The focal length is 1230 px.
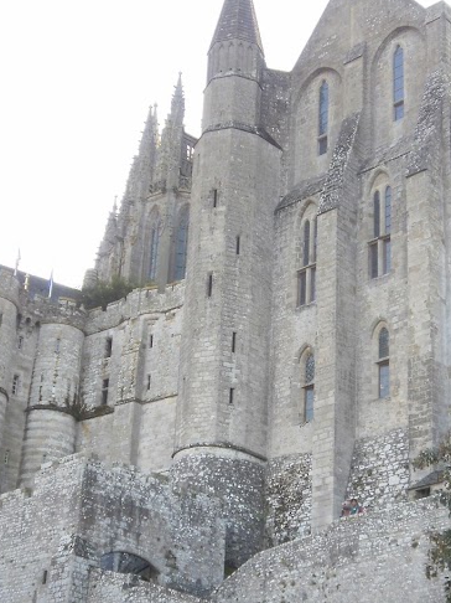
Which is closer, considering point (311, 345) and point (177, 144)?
point (311, 345)

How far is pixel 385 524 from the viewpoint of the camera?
28.4 m

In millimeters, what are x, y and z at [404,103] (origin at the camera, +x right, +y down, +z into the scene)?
(6324, -6973, 43596)

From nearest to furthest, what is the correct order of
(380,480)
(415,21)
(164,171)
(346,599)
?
(346,599) → (380,480) → (415,21) → (164,171)

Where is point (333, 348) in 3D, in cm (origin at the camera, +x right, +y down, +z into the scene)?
(352, 151, 3989)

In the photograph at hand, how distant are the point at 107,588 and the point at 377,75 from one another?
75.7 feet

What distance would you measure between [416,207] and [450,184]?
1.77 metres

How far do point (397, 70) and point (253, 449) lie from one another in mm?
14820

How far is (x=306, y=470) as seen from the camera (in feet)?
129

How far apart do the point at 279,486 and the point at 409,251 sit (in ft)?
28.5

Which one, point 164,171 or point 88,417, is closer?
point 88,417

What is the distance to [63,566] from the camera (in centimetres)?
3097

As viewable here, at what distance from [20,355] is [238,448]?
12626mm

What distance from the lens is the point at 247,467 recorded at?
40.1 m

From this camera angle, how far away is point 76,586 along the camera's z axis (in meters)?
30.6

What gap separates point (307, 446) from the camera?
39.9 m

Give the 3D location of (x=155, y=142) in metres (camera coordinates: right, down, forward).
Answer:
(-3.65, -8.32, 65.11)

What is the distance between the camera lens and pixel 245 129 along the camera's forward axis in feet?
150

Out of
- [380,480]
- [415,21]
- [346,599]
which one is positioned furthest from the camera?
[415,21]

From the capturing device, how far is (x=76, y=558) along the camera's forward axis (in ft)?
101

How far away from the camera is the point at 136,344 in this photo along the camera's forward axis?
47.2 m

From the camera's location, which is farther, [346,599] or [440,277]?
[440,277]

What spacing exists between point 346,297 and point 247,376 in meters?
4.30
